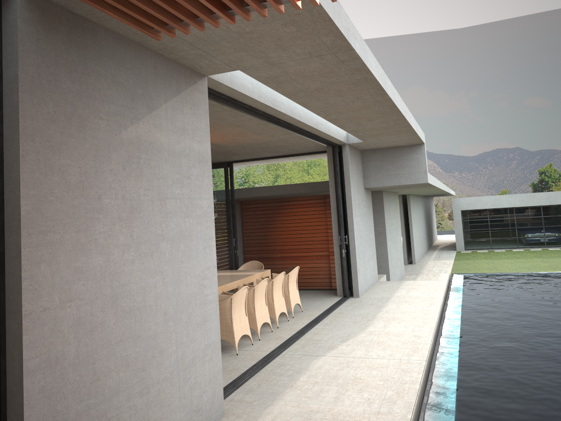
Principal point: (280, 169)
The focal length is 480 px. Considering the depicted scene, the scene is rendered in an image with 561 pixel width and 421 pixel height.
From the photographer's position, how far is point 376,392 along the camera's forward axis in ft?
16.1

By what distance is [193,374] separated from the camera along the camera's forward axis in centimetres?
412

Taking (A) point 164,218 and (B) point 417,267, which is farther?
(B) point 417,267

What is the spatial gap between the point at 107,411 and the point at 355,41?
11.5 feet

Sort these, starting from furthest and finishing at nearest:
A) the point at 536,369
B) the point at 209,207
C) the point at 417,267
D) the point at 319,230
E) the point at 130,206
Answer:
1. the point at 417,267
2. the point at 319,230
3. the point at 536,369
4. the point at 209,207
5. the point at 130,206

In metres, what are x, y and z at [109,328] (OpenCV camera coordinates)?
(-1.15, 1.06, 3.24)

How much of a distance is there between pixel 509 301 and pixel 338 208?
145 inches

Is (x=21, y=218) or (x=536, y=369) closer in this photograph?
(x=21, y=218)

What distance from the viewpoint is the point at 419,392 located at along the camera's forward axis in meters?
4.87

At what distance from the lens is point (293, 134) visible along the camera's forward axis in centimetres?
879

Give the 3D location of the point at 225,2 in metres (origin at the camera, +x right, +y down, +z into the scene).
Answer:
(-0.32, -0.96, 2.78)

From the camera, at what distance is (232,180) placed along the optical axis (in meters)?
12.4

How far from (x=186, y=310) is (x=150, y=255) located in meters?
0.70

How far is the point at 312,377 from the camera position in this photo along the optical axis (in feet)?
17.9

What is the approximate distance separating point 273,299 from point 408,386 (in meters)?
3.22

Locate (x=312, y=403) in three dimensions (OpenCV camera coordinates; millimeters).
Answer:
(306, 2274, 4709)

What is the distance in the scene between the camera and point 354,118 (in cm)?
759

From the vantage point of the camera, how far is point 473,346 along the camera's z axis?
6.27m

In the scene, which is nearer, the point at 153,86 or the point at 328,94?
the point at 153,86

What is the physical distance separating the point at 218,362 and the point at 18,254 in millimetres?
2458

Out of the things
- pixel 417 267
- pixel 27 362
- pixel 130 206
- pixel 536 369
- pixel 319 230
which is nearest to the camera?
pixel 27 362

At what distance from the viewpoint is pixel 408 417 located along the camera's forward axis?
167 inches

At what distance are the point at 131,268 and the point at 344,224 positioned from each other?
745 centimetres
